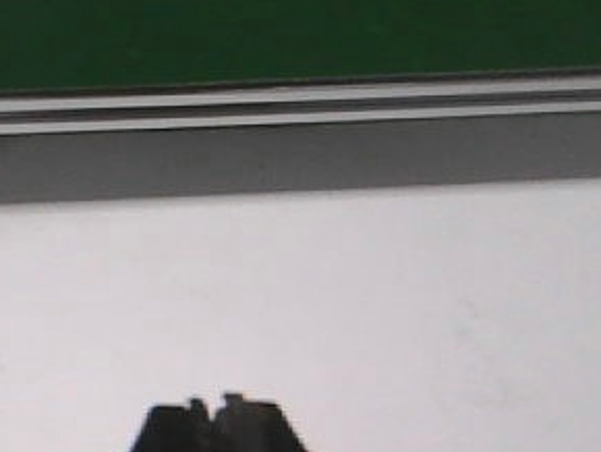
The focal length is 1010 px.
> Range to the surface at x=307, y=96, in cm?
Seen from the camera, the surface at x=307, y=96 lies at a depth of 29.5 cm.
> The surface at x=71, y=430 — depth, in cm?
Relative to the camera, the surface at x=71, y=430 sits at a depth of 31.2 cm.
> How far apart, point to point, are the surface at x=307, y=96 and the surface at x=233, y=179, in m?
The vector from the surface at x=307, y=96 to the surface at x=233, y=179 has a length of 0.070 m.
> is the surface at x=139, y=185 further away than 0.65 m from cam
no
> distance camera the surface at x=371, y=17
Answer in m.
From the viewpoint of this photo, the surface at x=371, y=17 is 0.305 m away.
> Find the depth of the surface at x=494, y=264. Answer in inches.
The camera sees the surface at x=494, y=264 at a depth of 14.1 in.
